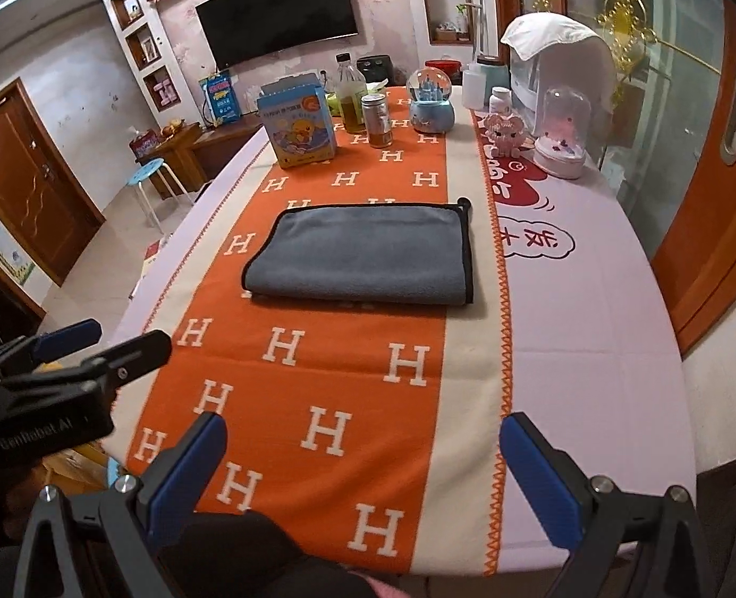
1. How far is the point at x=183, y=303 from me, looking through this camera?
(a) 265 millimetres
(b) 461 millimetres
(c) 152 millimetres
(b) 461 millimetres
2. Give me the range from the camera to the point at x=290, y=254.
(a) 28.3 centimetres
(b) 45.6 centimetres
(b) 45.6 centimetres
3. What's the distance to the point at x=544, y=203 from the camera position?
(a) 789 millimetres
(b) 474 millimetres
(b) 474 millimetres
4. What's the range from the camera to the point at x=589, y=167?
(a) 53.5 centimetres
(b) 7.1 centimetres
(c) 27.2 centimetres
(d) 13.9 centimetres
(a) 53.5 centimetres
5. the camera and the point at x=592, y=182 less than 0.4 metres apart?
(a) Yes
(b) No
(b) No
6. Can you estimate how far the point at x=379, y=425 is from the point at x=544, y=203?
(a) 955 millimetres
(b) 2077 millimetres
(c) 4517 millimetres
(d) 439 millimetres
(d) 439 millimetres
